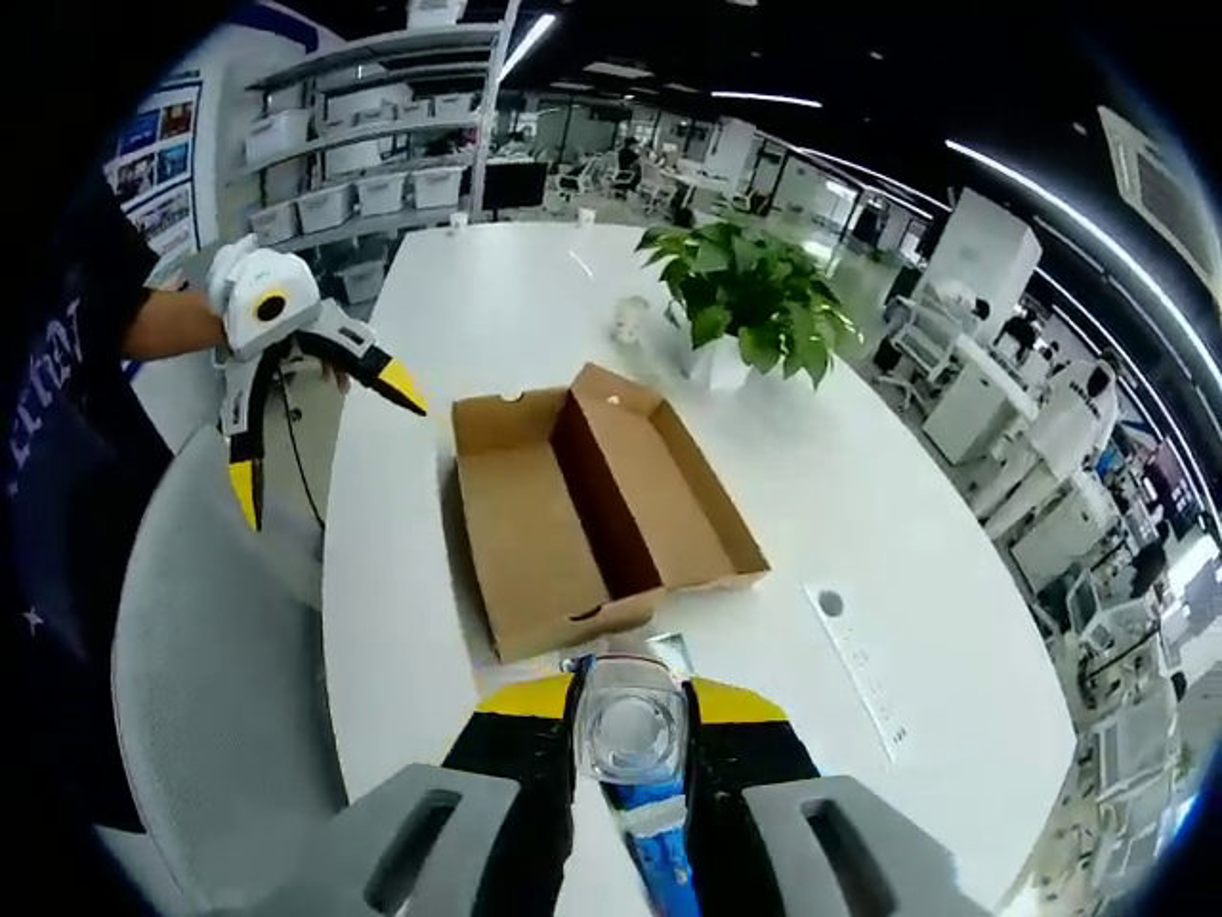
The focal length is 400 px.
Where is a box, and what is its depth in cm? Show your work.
Location: (596, 505)
Edge pixels: (468, 536), (709, 467)
Size in the image = sqrt((709 - 468)^2 + (536 - 467)^2) = 251 px
True size: about 31.3 cm
Depth = focal length * true size / size in the image = 400 * 31.3 / 251 = 49.9 cm
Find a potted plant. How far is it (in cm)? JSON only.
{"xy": [753, 291], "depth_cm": 53.8}
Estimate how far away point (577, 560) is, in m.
0.442
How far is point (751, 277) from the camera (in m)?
0.524
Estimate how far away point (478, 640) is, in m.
0.360
